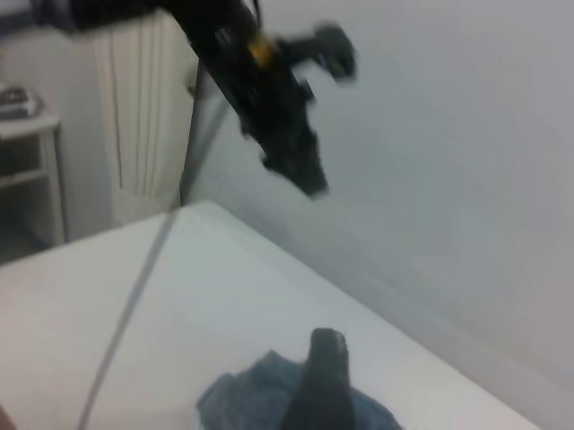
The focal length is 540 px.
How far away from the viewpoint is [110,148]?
55.16 inches

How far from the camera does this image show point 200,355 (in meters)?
0.888

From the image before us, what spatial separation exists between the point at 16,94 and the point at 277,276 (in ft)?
4.044

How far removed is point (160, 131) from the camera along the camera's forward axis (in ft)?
4.103

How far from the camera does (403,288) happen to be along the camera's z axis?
107.7 centimetres

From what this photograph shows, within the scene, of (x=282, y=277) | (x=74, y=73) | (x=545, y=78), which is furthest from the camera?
(x=74, y=73)

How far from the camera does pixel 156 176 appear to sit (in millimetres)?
1339

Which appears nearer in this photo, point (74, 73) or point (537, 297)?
point (537, 297)

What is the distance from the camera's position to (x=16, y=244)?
2503 millimetres

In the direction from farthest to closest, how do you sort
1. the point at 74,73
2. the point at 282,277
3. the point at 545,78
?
the point at 74,73 > the point at 282,277 > the point at 545,78

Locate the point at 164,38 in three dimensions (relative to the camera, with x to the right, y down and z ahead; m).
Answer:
(-0.238, -0.368, 1.104)

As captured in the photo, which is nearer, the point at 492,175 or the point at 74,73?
the point at 492,175

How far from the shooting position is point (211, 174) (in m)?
1.408

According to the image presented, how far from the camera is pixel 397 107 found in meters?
0.953

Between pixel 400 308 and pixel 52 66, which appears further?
pixel 52 66

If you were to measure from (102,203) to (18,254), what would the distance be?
0.853 meters

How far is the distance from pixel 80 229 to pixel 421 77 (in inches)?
60.83

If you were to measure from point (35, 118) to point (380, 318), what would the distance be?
1303mm

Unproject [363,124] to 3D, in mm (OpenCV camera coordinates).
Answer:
(150, -178, 1016)

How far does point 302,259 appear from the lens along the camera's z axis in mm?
1259

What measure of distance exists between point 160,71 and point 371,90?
0.458 meters

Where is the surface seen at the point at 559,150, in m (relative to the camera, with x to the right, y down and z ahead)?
(0.396, -0.101, 0.790)

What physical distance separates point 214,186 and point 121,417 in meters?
0.744
